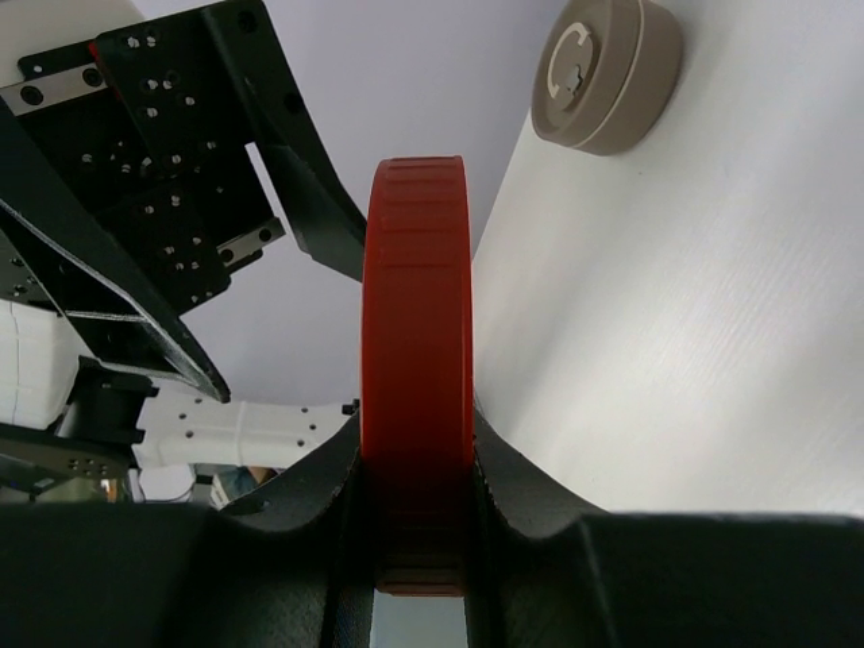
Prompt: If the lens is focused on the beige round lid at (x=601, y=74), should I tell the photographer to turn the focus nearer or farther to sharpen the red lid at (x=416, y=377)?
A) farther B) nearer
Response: B)

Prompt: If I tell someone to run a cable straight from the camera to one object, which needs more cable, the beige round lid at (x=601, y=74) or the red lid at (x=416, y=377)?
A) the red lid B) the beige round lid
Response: B)

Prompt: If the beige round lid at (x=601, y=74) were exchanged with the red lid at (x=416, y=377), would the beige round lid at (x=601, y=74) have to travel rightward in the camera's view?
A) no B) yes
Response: A)

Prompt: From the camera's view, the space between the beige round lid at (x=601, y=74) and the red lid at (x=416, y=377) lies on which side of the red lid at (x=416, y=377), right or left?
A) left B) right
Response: B)

